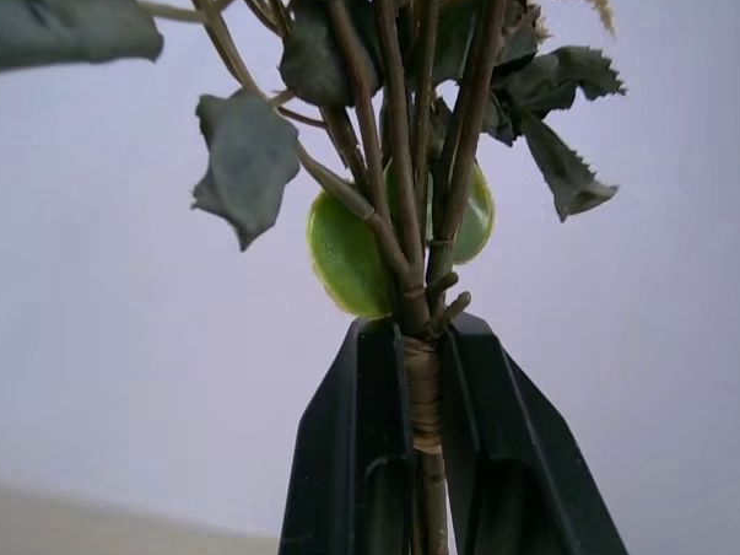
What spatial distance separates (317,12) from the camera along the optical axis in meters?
0.078

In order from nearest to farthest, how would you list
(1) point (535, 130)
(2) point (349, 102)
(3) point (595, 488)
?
1. (3) point (595, 488)
2. (2) point (349, 102)
3. (1) point (535, 130)

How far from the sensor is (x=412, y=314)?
9.0cm

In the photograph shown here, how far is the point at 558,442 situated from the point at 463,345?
0.021 m

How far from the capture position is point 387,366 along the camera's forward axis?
76 millimetres

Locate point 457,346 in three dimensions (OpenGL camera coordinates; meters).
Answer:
(0.015, -0.012, -0.082)

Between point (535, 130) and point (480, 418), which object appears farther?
point (535, 130)

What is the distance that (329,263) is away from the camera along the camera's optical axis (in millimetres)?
94

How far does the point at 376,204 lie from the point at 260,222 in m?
0.020

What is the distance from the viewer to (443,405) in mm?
85

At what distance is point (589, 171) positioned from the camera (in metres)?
0.107

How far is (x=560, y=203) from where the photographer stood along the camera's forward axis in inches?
4.31

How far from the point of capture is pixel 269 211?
0.085 m

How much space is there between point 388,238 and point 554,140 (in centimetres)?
5.0

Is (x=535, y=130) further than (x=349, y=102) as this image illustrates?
Yes

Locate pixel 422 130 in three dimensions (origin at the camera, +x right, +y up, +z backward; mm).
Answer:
(9, 26, -87)

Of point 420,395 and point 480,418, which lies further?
point 420,395

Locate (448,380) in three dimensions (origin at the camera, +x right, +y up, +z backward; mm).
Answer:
(13, -17, -82)

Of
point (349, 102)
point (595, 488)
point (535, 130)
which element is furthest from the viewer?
point (535, 130)

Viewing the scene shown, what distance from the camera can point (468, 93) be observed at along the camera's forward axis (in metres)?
0.087

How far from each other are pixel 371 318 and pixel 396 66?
47 millimetres

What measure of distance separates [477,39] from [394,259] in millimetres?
41
